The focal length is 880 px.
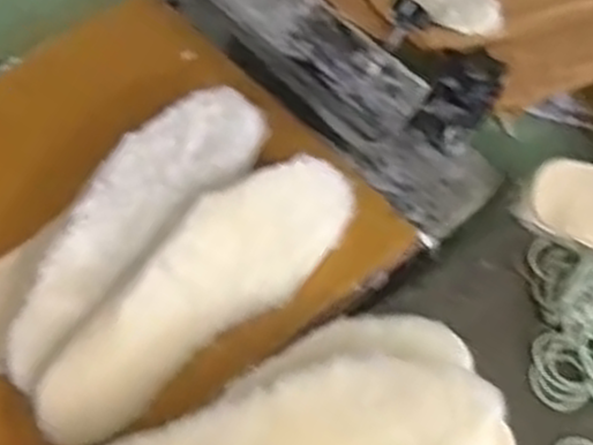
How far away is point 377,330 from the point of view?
622 millimetres

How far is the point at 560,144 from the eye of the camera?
2.670 feet

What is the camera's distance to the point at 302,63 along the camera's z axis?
2.397 ft

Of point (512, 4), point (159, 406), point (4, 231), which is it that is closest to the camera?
point (159, 406)

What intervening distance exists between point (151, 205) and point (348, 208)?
0.494 feet

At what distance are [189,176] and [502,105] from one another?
0.26 m

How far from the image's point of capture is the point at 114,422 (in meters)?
0.60

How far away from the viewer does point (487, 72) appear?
26.09 inches

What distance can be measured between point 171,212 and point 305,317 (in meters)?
0.13

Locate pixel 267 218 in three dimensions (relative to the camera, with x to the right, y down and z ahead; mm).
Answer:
(-22, -3, 646)

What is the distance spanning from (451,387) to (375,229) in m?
0.17

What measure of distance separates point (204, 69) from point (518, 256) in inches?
12.37

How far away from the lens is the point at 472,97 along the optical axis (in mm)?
669

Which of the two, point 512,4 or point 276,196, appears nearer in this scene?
point 276,196

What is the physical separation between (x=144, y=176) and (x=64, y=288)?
0.342ft

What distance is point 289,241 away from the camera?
0.65m

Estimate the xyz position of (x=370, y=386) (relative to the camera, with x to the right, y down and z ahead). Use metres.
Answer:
(0.048, 0.106, 0.570)

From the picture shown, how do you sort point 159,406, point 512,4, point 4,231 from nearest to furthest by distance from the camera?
point 159,406, point 4,231, point 512,4

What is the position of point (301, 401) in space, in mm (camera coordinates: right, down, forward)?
(3, 113, 559)

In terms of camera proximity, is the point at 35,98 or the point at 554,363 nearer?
the point at 554,363

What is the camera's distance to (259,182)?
659 mm

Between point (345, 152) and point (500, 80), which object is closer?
point (500, 80)

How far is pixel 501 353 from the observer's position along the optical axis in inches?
25.30
